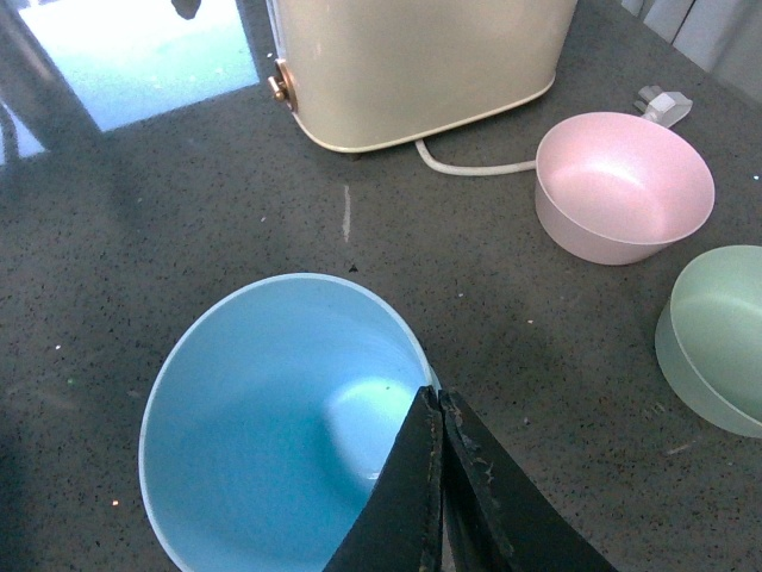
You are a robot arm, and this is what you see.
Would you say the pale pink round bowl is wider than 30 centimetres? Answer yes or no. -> no
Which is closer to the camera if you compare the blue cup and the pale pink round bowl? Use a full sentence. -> The nearer to the camera, of the blue cup and the pale pink round bowl, is the blue cup.
